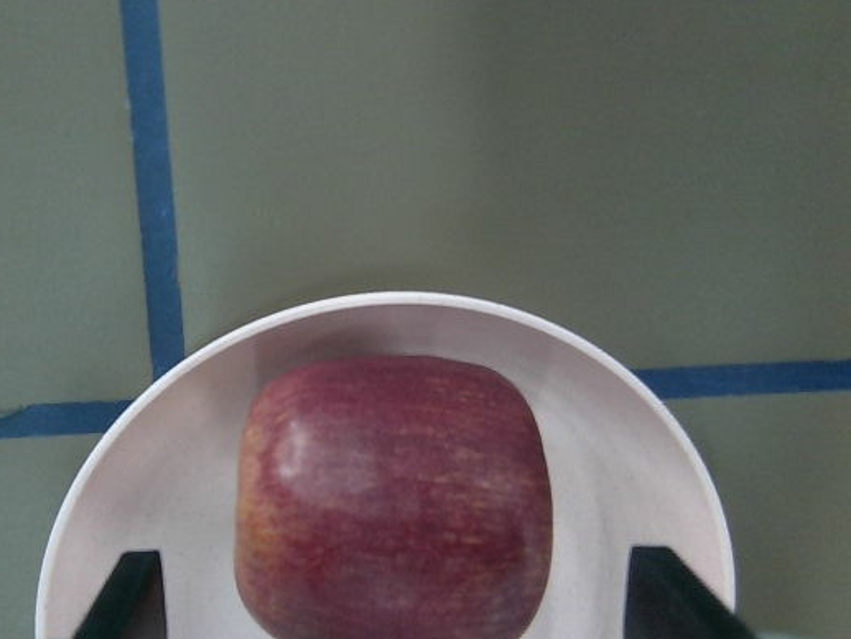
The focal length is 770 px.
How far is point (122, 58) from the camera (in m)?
0.20
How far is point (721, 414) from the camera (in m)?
0.24
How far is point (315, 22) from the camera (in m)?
0.20
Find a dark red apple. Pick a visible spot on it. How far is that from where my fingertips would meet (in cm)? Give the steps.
Where the fingertips would meet: pixel (393, 571), depth ~ 15.9 cm
Dark red apple: pixel (395, 506), depth ~ 15.3 cm
Ahead = object depth - fingertip depth = 15.3 - 15.9 = -0.6 cm
Right of the fingertips ~ 0.0 cm
Down from the fingertips ~ -1.4 cm
Total distance = sqrt(ahead**2 + right**2 + down**2) = sqrt((-0.6)**2 + 0.0**2 + (-1.4)**2) = 1.5 cm
